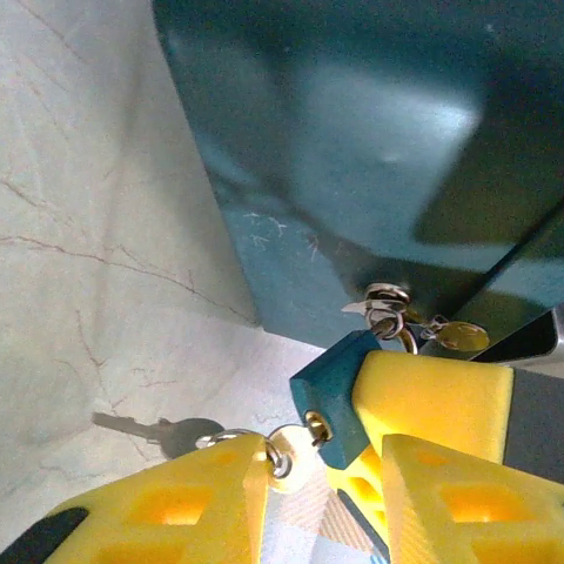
[request] In a Cartesian frame with y pointing up over the image, would subtracting the y of the brass key at (x=462, y=336) from the y of the grey spare key at (x=152, y=434) give a negative or positive number?
[reply] negative
[request] When swapping the grey spare key at (x=152, y=434) and the small teal padlock at (x=329, y=389), which object travels toward the right of the frame: the small teal padlock at (x=329, y=389) or the grey spare key at (x=152, y=434)?
[reply] the grey spare key
[request] With a horizontal ruler's zero at the left edge of the photo, which has the larger reading, the pale key at (x=282, y=456) or the brass key at (x=462, y=336)?
[reply] the brass key
[request] Is the list [the brass key at (x=462, y=336), the small teal padlock at (x=329, y=389)] already sorted by image x from largest to smallest, with x growing rightward?
[reply] yes
[request] Shifting my gaze from the pale key at (x=282, y=456) to the grey spare key at (x=152, y=434) in this shot, do my eyes move left or right?
[reply] left
